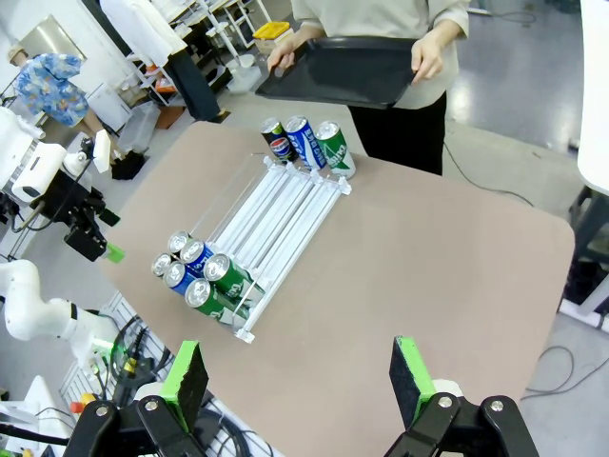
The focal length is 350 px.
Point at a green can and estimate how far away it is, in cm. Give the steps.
Location: (332, 149)
Opposite edges: (324, 155), (347, 144)
Size in pixels = √((347 - 324)² + (155 - 144)²) = 25 px
Real size ≈ 5.1 cm
Distance = focal length · real size / size in pixels = 350 · 5.1 / 25 = 71.4 cm
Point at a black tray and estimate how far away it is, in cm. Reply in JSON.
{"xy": [343, 71], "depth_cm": 74.9}
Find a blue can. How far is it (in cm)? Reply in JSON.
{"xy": [304, 140], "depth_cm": 71.0}
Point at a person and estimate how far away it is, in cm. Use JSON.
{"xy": [377, 17], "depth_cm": 68.1}
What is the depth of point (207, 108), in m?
2.611
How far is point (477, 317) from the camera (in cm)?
50.1
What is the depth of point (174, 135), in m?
3.016
